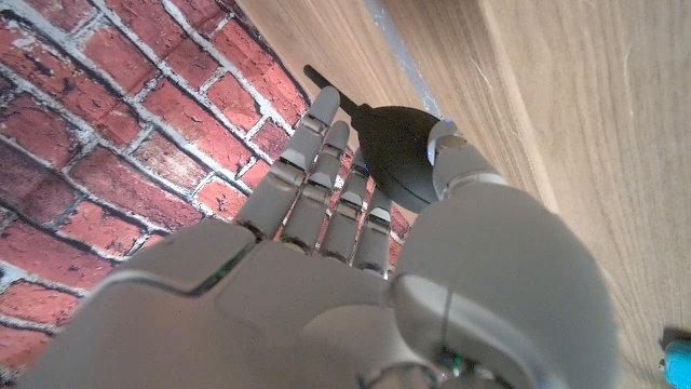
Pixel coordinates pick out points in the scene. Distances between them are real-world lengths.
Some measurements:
how far apart the spot at (628, 105) and the spot at (493, 132)
No need to be exact. Reply in plain English.
Straight line: 9 cm.
Is the spot at (465, 55) nearer the camera than the spot at (493, 132), or is it the reverse? Reply in plain English.
The spot at (465, 55) is nearer the lens.
Distance of the spot at (604, 147) from camera < 8.1 cm?
No
Give me the difference in range between the spot at (134, 28) and the spot at (446, 106), the first being farther. No need to be exact. Reply in plain English.
Depth difference is 11 cm.
What depth would a depth sensor at the camera report for the spot at (628, 105)? No need to be exact. Reply in plain English.
Approximately 15 cm.
Camera-to-spot at (620, 136) range? No need to be exact. Reply in plain English.
I'd say 17 cm.
